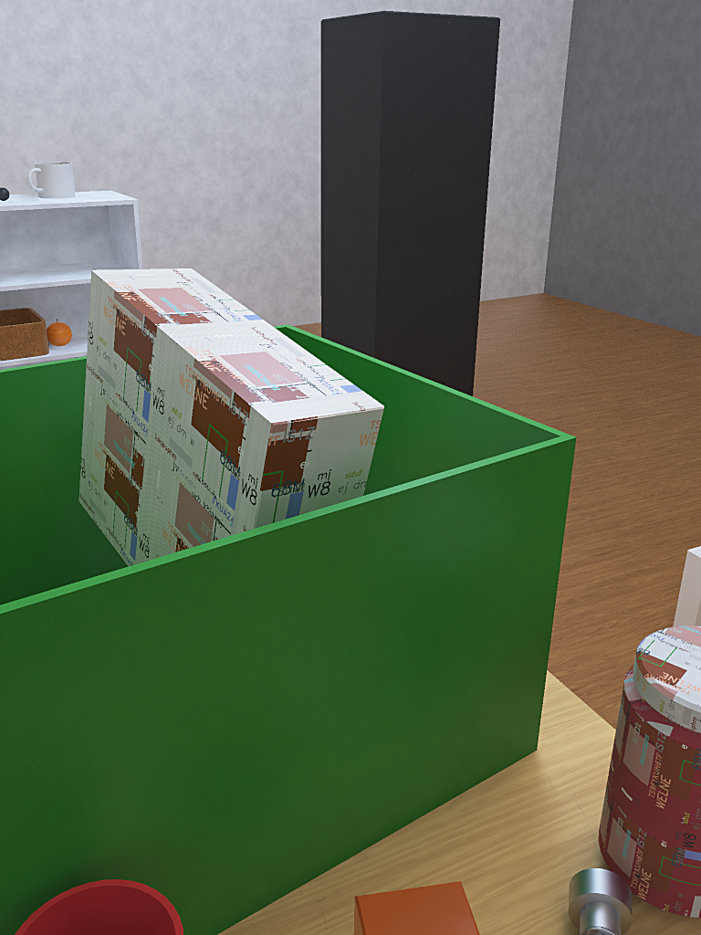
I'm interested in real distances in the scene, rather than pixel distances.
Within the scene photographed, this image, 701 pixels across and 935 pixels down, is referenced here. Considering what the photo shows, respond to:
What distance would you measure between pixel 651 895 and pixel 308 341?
432mm

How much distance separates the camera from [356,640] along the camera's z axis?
42.8 centimetres

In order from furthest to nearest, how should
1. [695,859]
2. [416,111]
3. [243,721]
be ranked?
[416,111]
[695,859]
[243,721]

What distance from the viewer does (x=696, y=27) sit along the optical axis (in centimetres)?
409.5

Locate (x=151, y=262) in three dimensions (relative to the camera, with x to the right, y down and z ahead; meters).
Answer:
(-0.915, -0.945, 3.994)

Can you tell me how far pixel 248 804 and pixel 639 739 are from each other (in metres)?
0.196

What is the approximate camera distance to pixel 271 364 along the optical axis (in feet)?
1.482

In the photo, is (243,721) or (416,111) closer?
(243,721)

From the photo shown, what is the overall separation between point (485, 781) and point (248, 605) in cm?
24.7

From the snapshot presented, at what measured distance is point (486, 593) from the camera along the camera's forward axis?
1.571ft

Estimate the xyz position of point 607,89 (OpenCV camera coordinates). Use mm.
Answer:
(1367, -2008, 4609)

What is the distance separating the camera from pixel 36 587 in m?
0.641

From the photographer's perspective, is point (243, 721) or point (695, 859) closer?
point (243, 721)

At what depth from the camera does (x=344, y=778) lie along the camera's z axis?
45.9cm

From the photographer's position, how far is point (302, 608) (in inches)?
15.73

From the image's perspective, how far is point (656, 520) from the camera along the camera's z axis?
2501mm

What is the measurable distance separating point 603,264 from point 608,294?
0.170 metres

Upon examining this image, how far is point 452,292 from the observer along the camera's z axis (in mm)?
2474

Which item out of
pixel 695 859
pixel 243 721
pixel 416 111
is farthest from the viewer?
pixel 416 111

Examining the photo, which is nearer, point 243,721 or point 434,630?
point 243,721

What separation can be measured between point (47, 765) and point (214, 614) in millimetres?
88

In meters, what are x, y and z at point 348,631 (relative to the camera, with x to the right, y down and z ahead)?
(-0.001, 0.080, 0.423)
